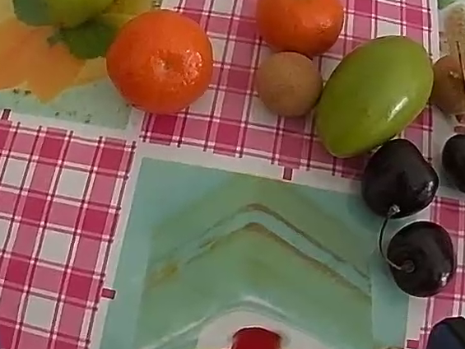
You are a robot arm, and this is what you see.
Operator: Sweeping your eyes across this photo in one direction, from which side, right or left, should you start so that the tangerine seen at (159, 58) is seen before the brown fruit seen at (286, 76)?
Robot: Left.
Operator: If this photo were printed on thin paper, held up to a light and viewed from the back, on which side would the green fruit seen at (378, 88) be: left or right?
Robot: Left.
